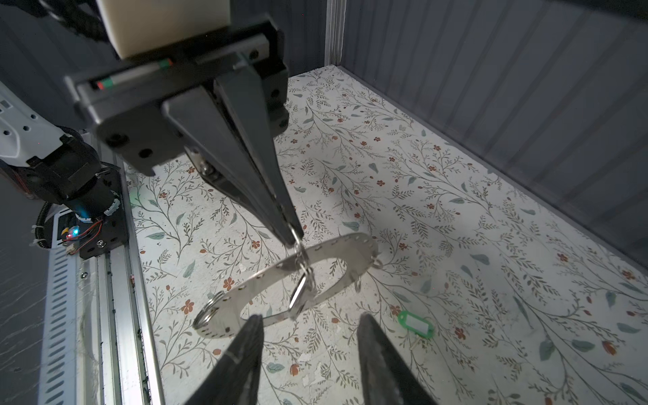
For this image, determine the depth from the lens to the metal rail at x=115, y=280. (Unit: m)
I'd say 0.370 metres.
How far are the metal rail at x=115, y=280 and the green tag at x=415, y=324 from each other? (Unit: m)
0.473 metres or so.
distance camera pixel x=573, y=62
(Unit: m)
The camera is 0.382 metres from pixel x=573, y=62.
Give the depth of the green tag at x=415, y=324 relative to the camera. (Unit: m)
Looks like 0.329 metres.
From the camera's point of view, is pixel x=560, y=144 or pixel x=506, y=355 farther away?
My answer is pixel x=560, y=144.
